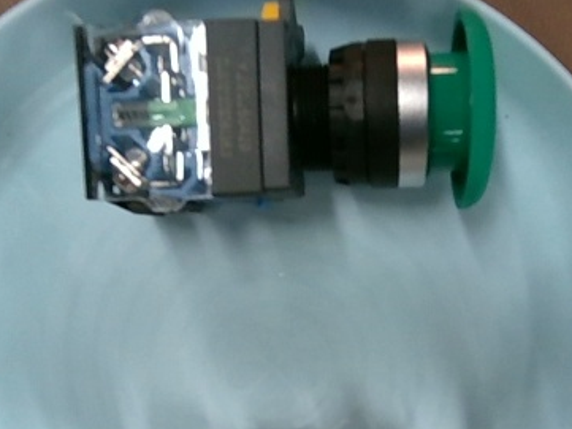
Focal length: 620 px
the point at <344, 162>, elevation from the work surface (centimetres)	2.8
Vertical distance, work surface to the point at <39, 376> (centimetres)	0.0
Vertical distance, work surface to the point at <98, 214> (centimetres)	0.0
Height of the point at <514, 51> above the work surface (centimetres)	1.8
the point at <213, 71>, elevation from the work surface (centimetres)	3.3
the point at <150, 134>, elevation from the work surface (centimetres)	3.1
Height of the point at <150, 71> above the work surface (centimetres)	3.0
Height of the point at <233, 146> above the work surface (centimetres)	3.3
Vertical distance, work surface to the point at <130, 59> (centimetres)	3.0
